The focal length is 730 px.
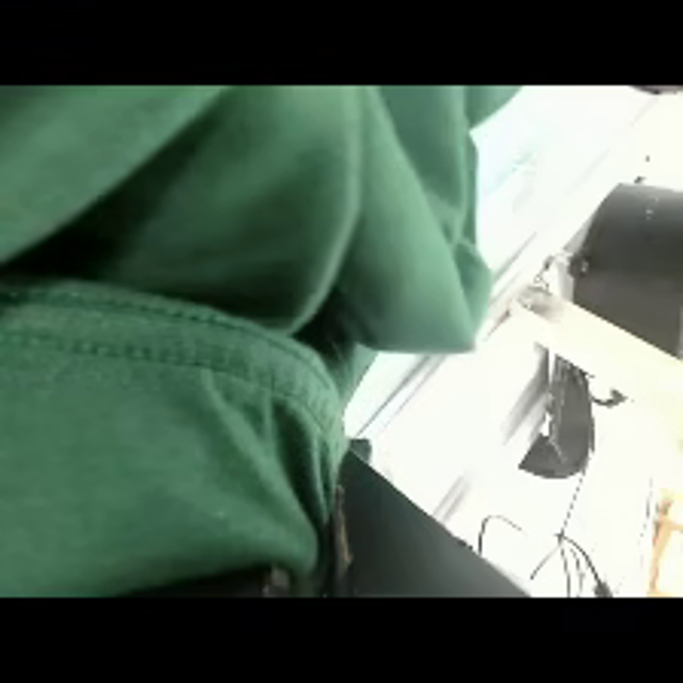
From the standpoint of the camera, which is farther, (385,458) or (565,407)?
(565,407)

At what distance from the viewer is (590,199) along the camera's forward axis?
1.633 feet

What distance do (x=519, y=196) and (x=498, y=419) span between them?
15.3 centimetres

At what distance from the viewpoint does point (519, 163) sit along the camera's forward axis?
0.41m

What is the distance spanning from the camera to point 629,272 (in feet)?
1.57

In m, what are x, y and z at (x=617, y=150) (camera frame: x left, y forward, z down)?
(-0.209, 0.511, -0.142)

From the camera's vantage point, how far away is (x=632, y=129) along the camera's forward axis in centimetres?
51.4

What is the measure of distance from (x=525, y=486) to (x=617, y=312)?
0.563ft

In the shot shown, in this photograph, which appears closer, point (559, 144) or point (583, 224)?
point (559, 144)

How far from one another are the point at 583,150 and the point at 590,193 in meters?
0.04

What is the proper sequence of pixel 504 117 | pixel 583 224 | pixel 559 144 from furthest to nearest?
pixel 583 224 > pixel 559 144 > pixel 504 117

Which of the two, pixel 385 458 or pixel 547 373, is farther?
pixel 547 373

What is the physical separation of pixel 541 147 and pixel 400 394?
16.9 cm

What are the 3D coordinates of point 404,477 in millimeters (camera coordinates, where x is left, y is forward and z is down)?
(-48, 407, 69)

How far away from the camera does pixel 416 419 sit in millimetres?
399

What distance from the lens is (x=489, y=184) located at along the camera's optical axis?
0.39 meters

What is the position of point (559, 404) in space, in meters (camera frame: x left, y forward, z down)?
(-0.181, 0.550, 0.038)

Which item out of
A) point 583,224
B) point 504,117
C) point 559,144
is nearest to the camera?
point 504,117

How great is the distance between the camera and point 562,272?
1.640 feet

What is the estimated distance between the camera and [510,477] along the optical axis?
1.784 feet

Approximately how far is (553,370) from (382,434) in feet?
0.69

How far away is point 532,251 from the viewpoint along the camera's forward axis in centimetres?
45.3

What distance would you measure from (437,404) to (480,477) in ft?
0.36
